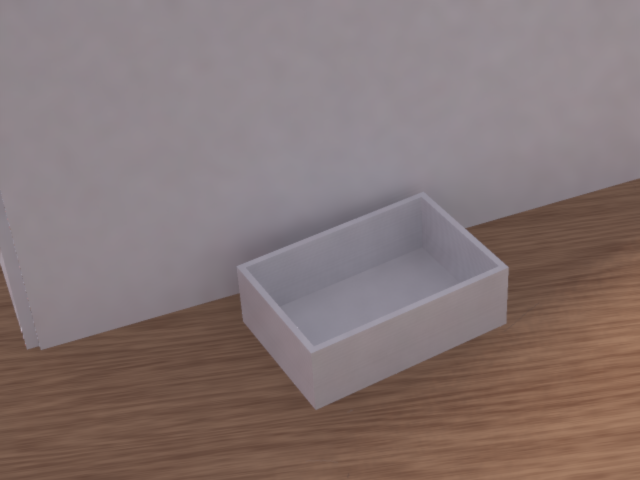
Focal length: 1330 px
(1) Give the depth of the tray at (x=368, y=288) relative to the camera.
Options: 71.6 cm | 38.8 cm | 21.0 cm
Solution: 71.6 cm
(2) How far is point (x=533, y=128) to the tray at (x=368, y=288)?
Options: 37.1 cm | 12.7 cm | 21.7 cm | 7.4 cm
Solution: 12.7 cm
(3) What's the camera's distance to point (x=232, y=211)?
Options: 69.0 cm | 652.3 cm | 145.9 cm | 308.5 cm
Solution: 69.0 cm
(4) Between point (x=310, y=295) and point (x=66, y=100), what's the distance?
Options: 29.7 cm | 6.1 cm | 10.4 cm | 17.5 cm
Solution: 17.5 cm
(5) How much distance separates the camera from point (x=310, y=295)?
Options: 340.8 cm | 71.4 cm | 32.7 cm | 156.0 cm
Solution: 71.4 cm
